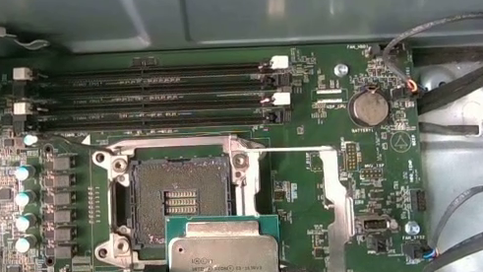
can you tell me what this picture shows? it's a close view of a computer motherboard inside a metal case, with an open cpu socket and a processor held just in front of it.
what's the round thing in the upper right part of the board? it's a coin cell battery.
What gripper opening do I need for the round coin battery at (365, 108)? Don't use digits. two centimetres
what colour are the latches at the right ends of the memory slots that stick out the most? they're white.
